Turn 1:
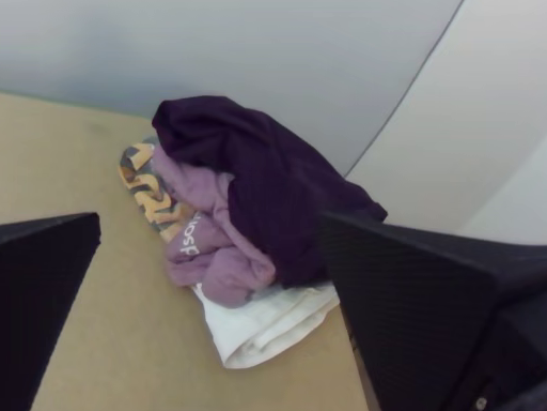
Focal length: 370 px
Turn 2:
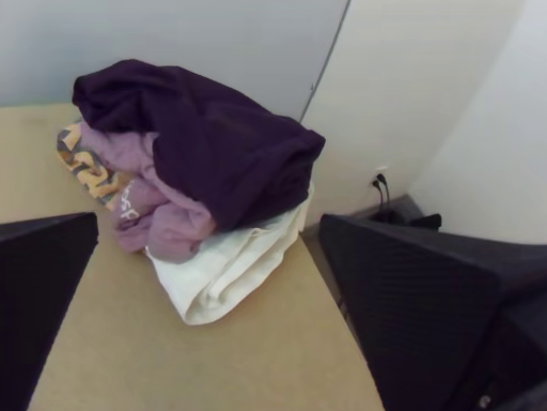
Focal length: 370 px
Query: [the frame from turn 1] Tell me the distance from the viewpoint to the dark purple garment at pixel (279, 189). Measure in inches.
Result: approximately 13.0 inches
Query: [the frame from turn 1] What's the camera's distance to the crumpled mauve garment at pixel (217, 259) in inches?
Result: approximately 13.8 inches
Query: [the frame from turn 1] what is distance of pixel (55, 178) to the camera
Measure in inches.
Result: approximately 15.3 inches
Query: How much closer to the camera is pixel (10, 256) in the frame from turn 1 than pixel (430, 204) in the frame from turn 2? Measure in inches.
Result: 67.6 inches
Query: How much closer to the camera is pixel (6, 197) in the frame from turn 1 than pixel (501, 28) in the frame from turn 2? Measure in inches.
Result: 29.8 inches
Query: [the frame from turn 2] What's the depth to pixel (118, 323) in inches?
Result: approximately 13.0 inches
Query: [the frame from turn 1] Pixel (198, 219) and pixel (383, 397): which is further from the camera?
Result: pixel (198, 219)
